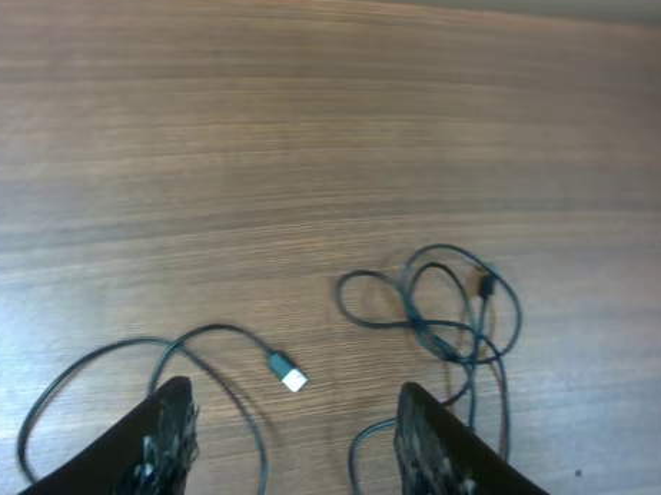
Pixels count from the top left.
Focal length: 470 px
Is the small plug located at column 289, row 374 beyond where the jaws end up after a 310mm advance along their pointing direction? (Y/N)
Answer: N
L/R offset to the small plug located at column 289, row 374 from the tips? In millimetres, please.
Answer: Measured sideways from the fingers, the position of the small plug located at column 289, row 374 is 8mm left.
